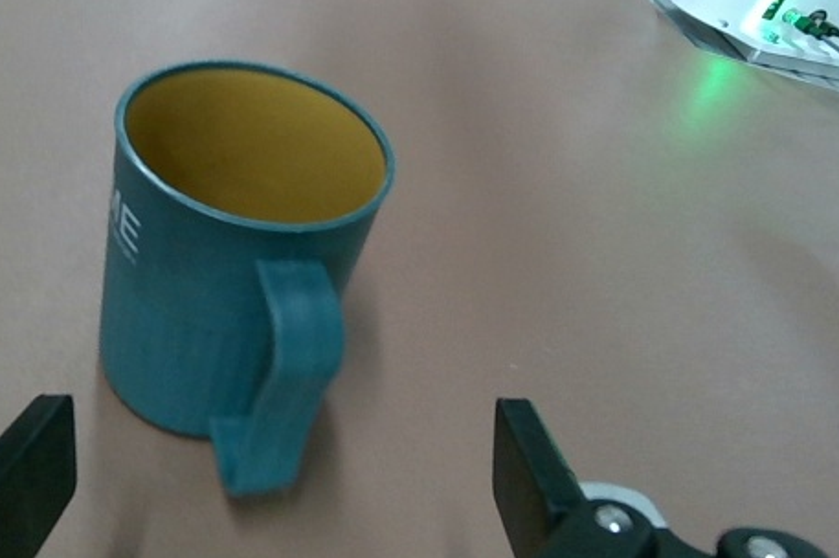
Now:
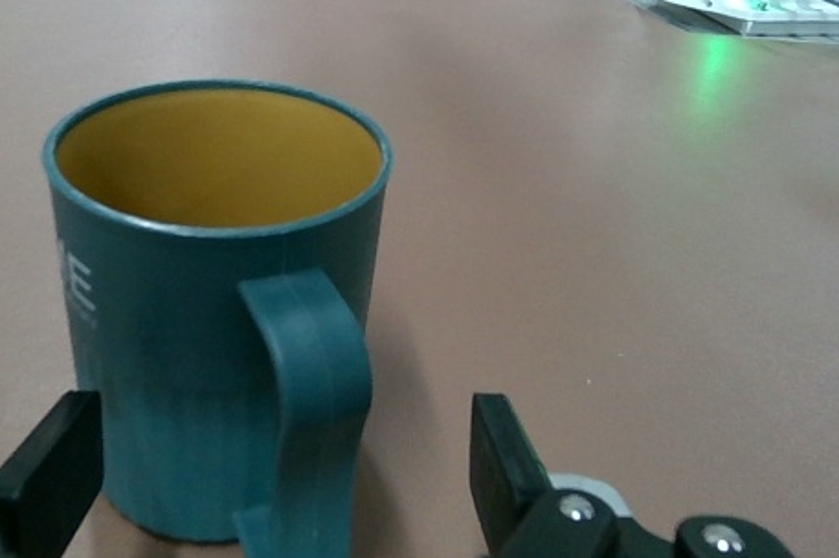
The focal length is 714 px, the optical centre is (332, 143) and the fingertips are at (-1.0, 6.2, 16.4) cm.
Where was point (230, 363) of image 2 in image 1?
[235, 314]
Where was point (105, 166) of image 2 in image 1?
[158, 127]
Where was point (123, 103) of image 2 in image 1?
[180, 74]
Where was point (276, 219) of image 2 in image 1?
[292, 212]
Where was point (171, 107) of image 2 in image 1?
[218, 80]
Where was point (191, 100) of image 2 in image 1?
[236, 77]
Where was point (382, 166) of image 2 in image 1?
[385, 181]
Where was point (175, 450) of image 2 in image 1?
[176, 365]
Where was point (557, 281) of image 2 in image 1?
[510, 273]
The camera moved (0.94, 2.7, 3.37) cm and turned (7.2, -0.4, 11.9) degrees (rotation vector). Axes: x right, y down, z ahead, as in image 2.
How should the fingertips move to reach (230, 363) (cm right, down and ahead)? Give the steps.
Same point in image 1: (235, 314)
Lens distortion: small
Corrected for the turn = (235, 314) rotated by (-7.2, 0.4, -11.9) degrees = (285, 428)
Shift in y = 428 - 363 = 65 px
Pixels from centre = 428 - 143 = 285 px
Depth = (focal length * move down - pixels from centre * move ahead) / shift = (714 * 2.7 - 285 * 3.37) / 65 = (1927.8 - 960.45) / 65 = 967.35 / 65 = 14.9 cm
Right of the camera = (x - centre x) * depth / focal length = (230 - 332) * 14.9 / 714 = -2.1 cm
Down from the camera = (y - centre y) * depth / focal length = (363 - 143) * 14.9 / 714 = 4.6 cm
Offset = (right, down, depth) - fingertips = (-2.1, 4.6, 14.9) - (-1.0, 6.2, 16.4) = (-1.1, -1.6, -1.5) cm
Between the fingers? maybe
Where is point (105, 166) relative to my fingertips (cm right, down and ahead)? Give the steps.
Same point in image 1: (158, 127)
Lens distortion: small
Corrected for the turn = (158, 127) rotated by (-7.2, 0.4, -11.9) degrees = (172, 252)
Shift in y = 252 - 166 = 86 px
Pixels from centre = 252 - 143 = 109 px
Depth = (focal length * move down - pixels from centre * move ahead) / shift = (714 * 2.7 - 109 * 3.37) / 86 = (1927.8 - 367.33) / 86 = 1560.47 / 86 = 18.1 cm
Right of the camera = (x - centre x) * depth / focal length = (105 - 332) * 18.1 / 714 = -5.8 cm
Down from the camera = (y - centre y) * depth / focal length = (166 - 143) * 18.1 / 714 = 0.6 cm
Offset = (right, down, depth) - fingertips = (-5.8, 0.6, 18.1) - (-1.0, 6.2, 16.4) = (-4.8, -5.6, 1.7) cm
Between the fingers? no
